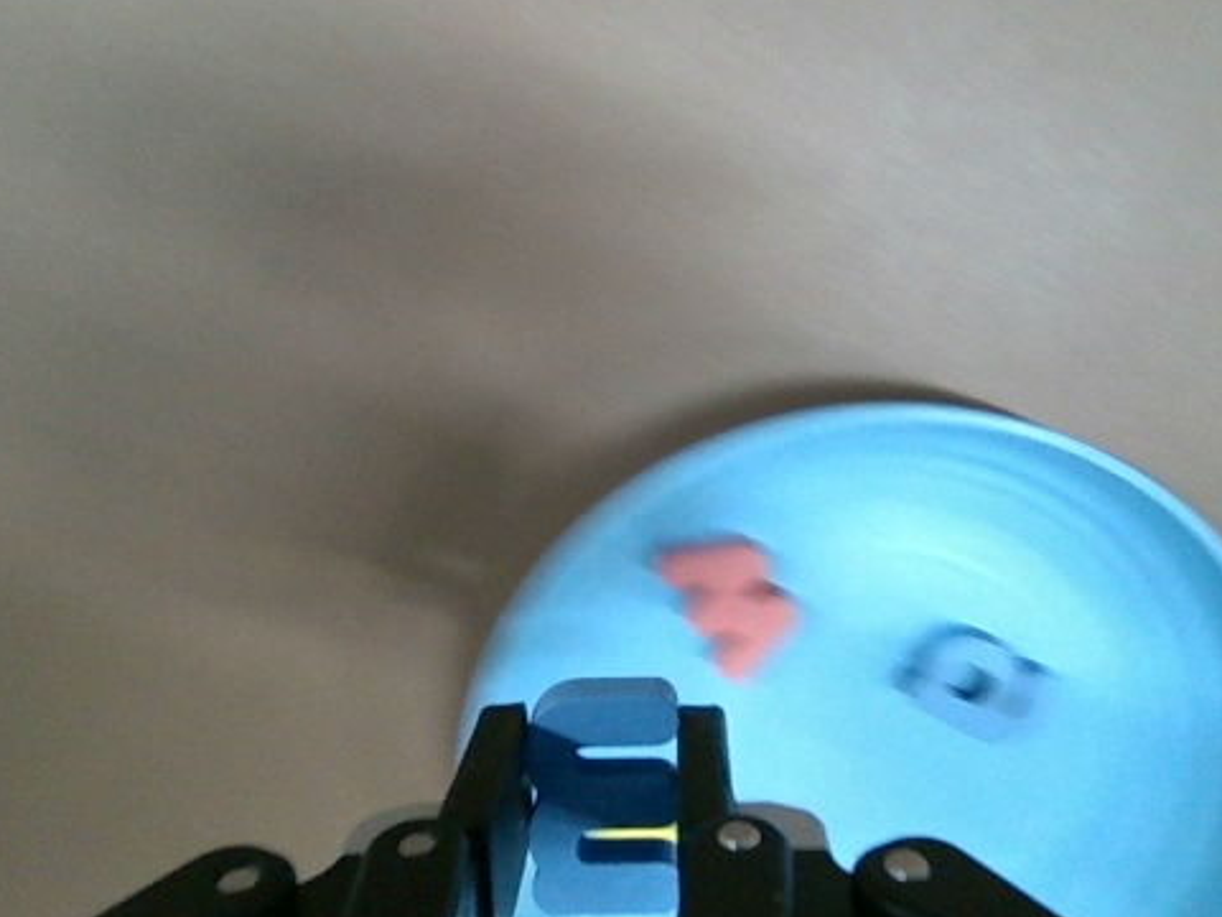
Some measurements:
**From the camera's viewpoint, would 'go right of the red letter at pixel 724,599' be a good hint for finding the dark blue letter at pixel 973,678?**
yes

**If the arms must not cross, with one working from the image's left and the other from its right, which object goes to the left arm, the red letter at pixel 724,599 or the dark blue letter at pixel 973,678?**
the red letter

